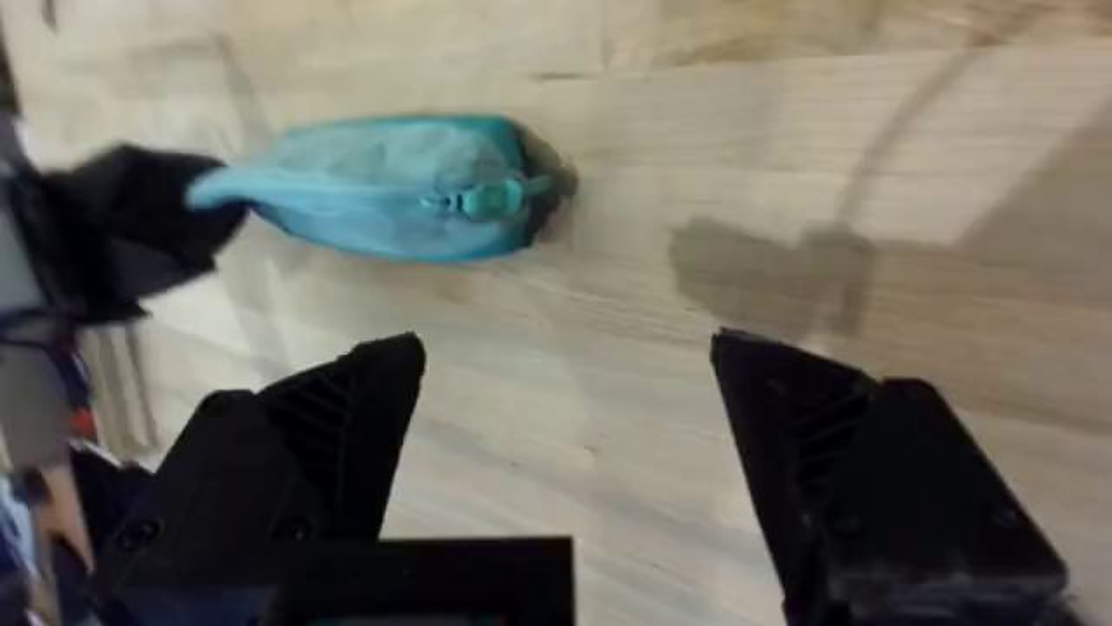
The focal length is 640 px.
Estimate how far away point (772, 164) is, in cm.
27.6
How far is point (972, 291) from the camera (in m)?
0.244
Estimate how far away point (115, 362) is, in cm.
74.1
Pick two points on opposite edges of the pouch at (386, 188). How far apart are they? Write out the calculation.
Real size ≈ 22.9 cm
Opposite edges: (190, 188), (574, 188)
Apparent size = 574 − 190 = 384 px
